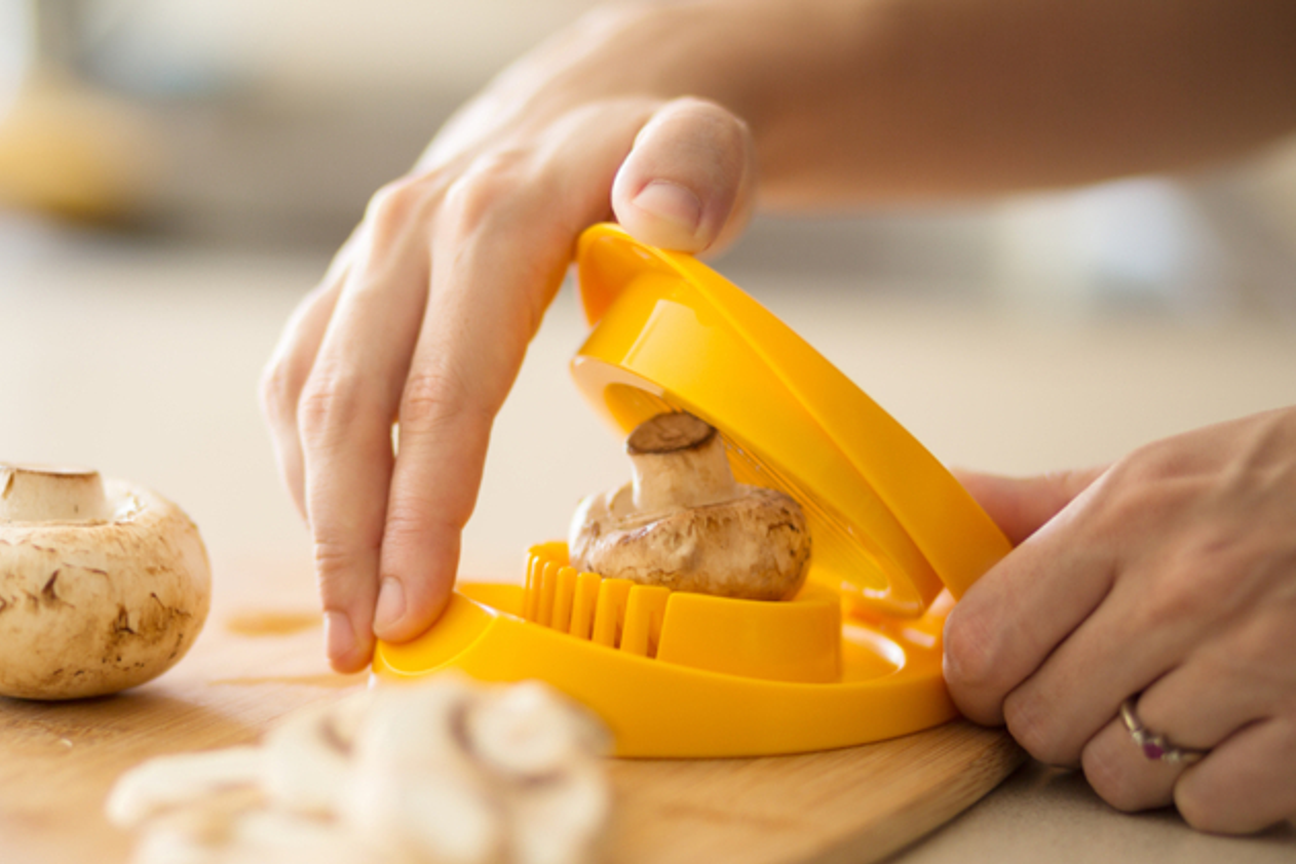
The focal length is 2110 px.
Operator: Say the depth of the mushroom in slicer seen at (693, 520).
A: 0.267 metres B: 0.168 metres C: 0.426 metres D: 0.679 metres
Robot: C
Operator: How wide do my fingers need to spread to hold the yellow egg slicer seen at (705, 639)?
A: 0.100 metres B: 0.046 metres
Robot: A
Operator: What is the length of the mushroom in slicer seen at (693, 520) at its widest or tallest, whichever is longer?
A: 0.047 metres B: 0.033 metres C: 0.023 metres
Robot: A
